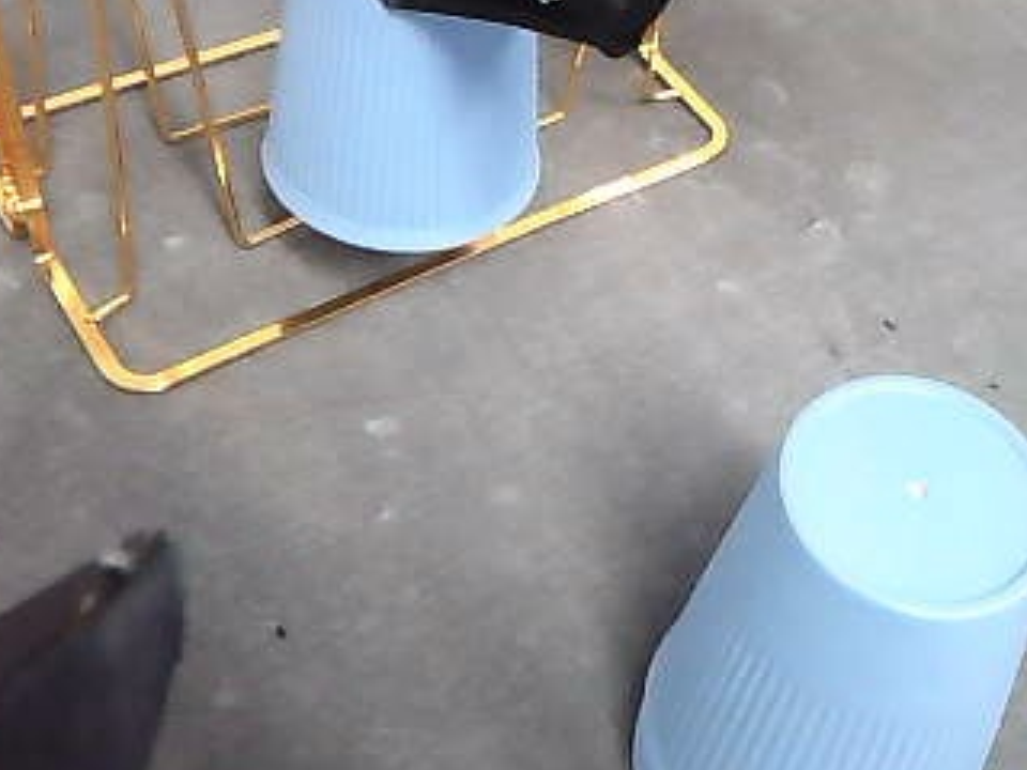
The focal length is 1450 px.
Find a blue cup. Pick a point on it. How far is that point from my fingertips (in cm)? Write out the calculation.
Where the fingertips would meet: pixel (707, 567), depth ≈ 12.3 cm
Blue cup: pixel (832, 678), depth ≈ 28.7 cm
Ahead = object depth − fingertip depth = 28.7 − 12.3 = 16.4 cm
Right of the fingertips ≈ 2.6 cm
Down from the fingertips ≈ 6.1 cm
Straight-line distance = √(ahead² + right² + down²) = √(16.4² + 2.6² + 6.1²) = 17.7 cm
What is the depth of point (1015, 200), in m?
0.54
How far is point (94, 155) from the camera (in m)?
0.48
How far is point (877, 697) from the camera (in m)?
0.29
